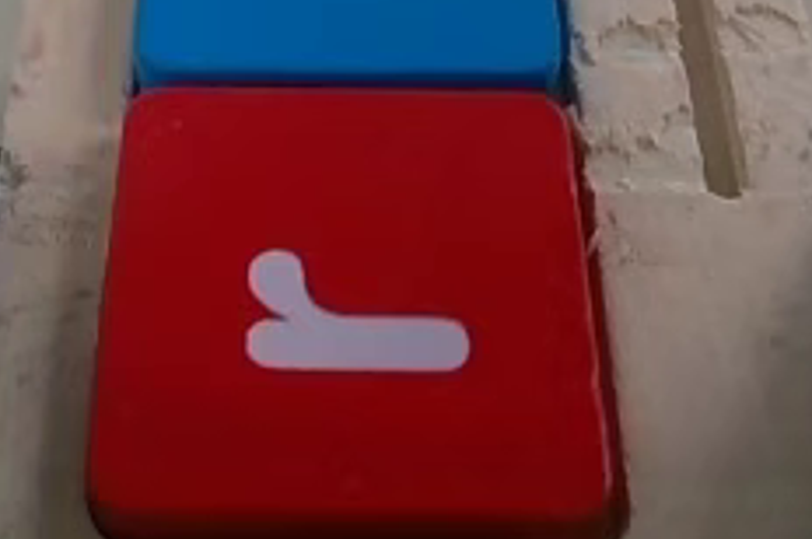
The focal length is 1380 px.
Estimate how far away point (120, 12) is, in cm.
10.5
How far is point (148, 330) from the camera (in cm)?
8.5
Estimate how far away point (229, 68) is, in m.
0.10
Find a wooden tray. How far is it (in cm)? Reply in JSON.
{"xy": [743, 421], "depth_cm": 8.7}
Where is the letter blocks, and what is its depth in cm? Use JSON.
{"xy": [351, 110], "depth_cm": 9.5}
